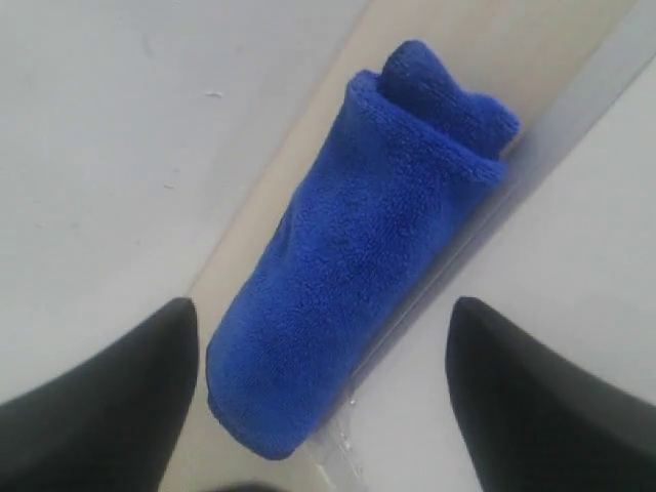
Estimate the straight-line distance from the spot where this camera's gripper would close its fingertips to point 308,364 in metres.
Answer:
0.07

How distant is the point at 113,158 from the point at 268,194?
80mm

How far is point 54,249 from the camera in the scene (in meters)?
0.24

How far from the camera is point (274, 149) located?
26.4 centimetres

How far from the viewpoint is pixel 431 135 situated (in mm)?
149

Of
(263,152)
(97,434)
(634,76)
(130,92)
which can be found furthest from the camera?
(263,152)

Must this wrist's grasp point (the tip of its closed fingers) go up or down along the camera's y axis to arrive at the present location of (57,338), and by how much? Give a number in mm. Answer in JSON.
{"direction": "down", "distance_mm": 32}

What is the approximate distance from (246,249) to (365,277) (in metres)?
0.13

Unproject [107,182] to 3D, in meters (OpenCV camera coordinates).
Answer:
(-0.098, -0.018, 0.228)

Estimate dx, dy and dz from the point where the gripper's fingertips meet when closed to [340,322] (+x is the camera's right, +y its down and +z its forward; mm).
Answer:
(3, 2, 54)

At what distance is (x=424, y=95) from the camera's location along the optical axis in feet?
0.52

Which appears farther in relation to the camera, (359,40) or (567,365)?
(359,40)

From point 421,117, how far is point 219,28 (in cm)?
9.8

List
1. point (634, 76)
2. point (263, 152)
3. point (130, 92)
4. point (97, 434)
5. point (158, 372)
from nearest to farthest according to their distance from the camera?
point (97, 434) → point (158, 372) → point (634, 76) → point (130, 92) → point (263, 152)

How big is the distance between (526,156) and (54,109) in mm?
172

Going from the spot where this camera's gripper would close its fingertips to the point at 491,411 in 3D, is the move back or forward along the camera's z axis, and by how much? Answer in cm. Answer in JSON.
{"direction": "back", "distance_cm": 2.3}

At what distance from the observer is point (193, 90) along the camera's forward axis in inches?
8.56

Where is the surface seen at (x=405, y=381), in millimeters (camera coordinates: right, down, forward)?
(30, 59, 190)

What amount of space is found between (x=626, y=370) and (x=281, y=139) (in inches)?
7.16

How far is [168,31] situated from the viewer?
7.65 inches

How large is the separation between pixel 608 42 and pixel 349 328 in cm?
12.2

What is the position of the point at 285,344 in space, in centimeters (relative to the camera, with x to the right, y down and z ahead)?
(-1.5, 4.4, 18.3)

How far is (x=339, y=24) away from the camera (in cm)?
23.3

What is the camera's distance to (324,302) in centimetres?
17.3

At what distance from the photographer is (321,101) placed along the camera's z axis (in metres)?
0.25
